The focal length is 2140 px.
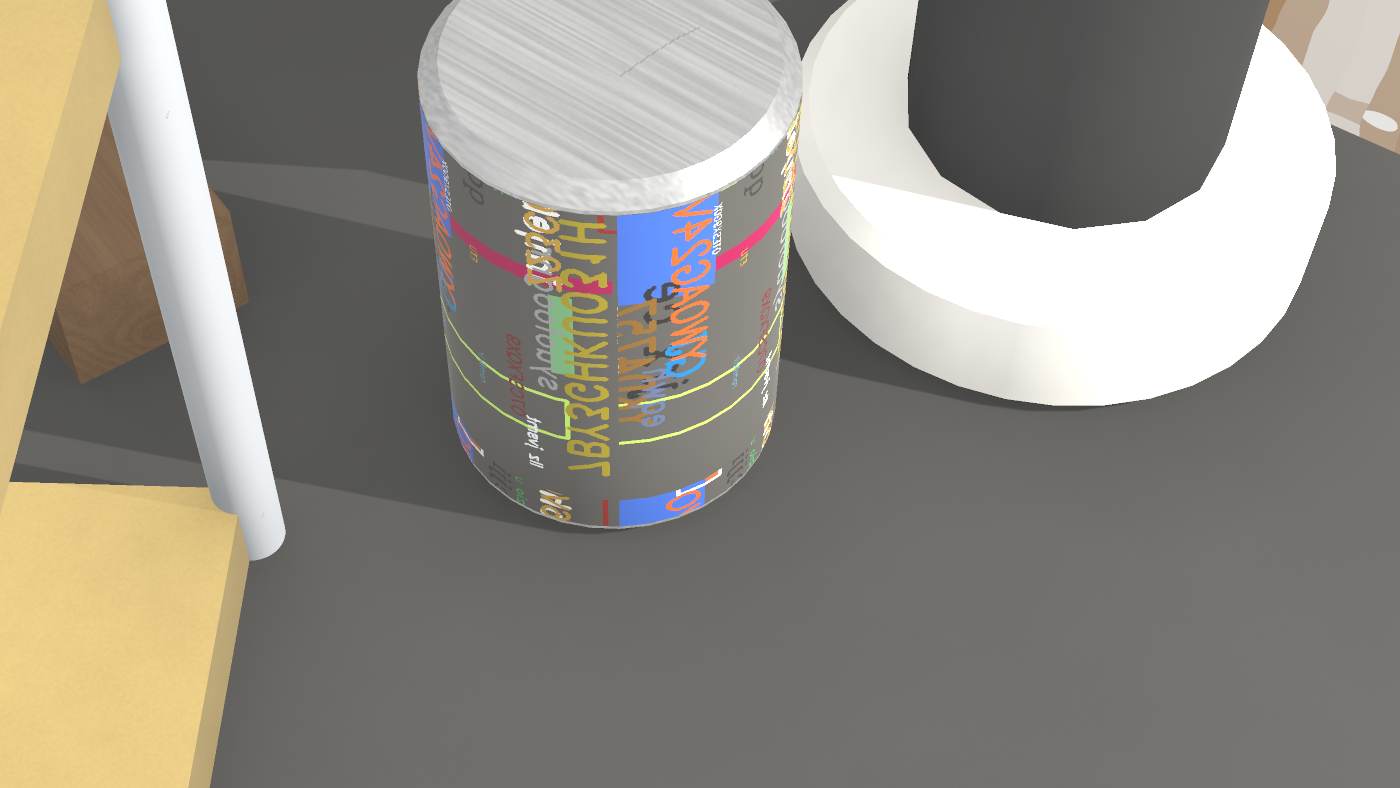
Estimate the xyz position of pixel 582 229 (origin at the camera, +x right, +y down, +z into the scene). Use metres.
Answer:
(-0.022, -0.030, 0.393)

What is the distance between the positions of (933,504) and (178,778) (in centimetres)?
17.4

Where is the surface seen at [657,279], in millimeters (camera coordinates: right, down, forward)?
(-8, -22, 406)

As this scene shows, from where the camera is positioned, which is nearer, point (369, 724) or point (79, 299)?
point (369, 724)

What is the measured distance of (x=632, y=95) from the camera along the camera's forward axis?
40.2cm

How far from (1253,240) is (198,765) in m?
0.257

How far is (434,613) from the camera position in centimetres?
46.0

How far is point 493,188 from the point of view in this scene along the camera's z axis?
39.3 centimetres

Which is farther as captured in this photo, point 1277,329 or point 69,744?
point 1277,329

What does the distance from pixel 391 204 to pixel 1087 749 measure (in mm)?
217

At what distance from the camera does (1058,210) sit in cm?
48.2

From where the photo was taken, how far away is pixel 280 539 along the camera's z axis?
468mm

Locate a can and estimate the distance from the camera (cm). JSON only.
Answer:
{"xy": [612, 243], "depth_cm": 39.6}

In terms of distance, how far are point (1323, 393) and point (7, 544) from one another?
0.298 metres

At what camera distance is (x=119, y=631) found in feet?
1.426

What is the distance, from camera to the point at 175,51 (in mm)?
358

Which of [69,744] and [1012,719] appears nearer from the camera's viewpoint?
[69,744]

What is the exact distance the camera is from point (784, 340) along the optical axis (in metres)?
0.509
